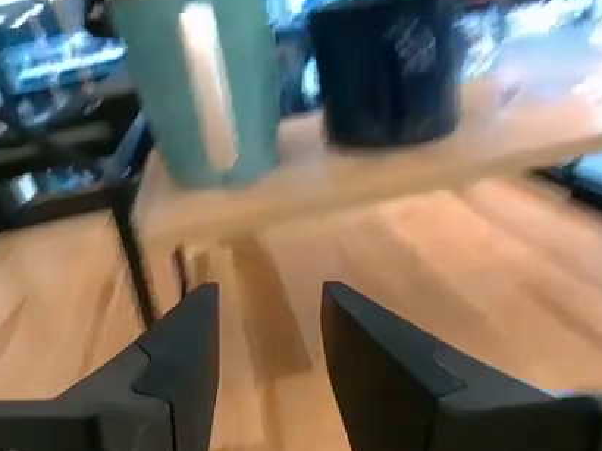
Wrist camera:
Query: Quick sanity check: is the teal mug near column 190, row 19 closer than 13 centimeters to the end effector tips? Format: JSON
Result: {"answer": false}
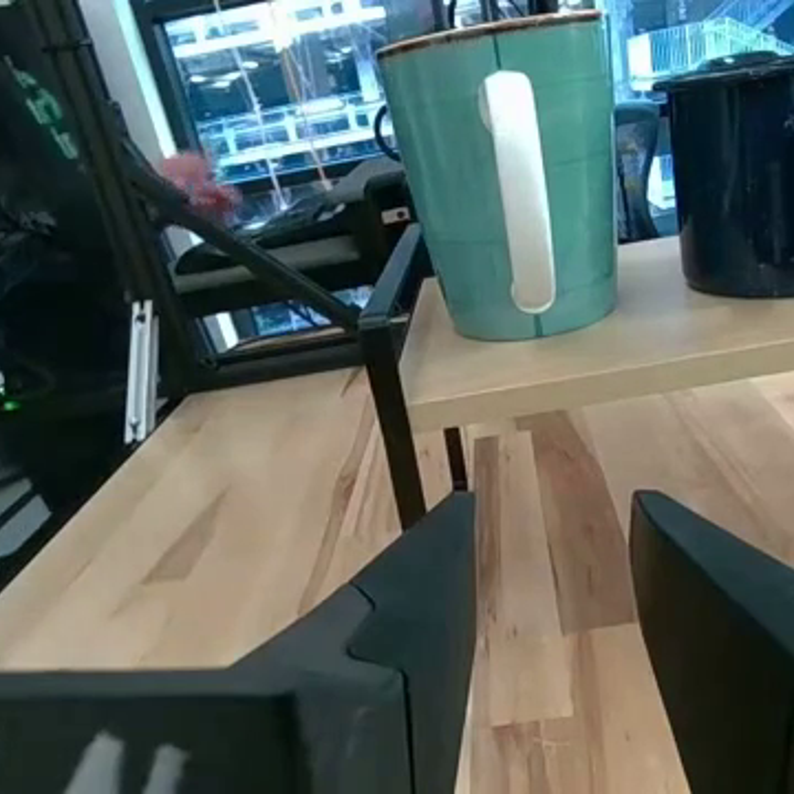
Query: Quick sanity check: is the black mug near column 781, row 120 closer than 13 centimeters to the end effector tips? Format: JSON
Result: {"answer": false}
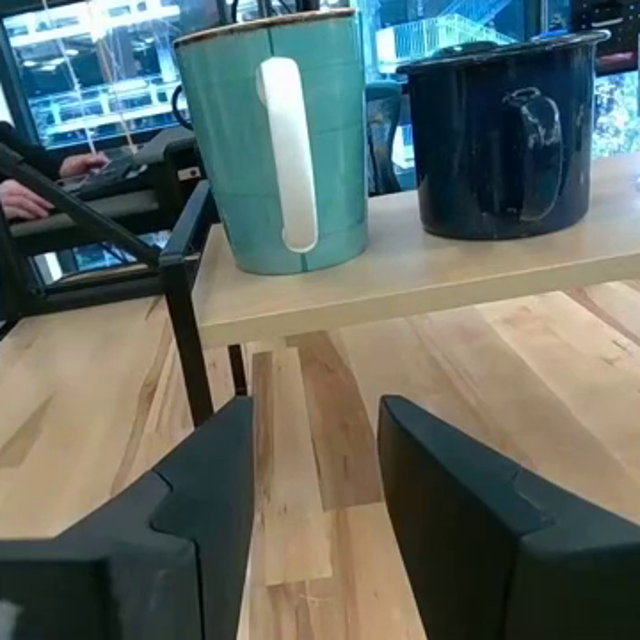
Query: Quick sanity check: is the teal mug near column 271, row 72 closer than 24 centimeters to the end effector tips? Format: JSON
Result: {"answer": true}
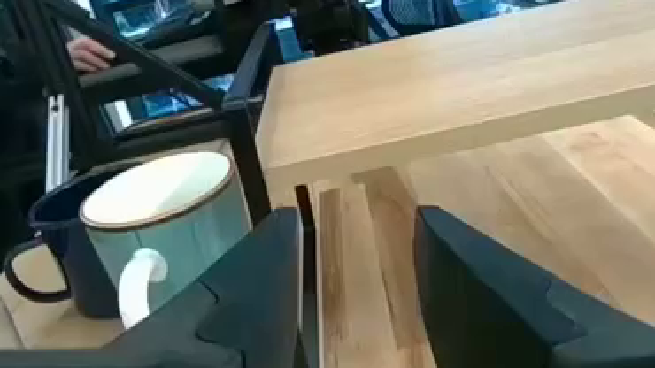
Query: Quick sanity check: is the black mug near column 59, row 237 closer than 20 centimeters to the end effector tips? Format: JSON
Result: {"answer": false}
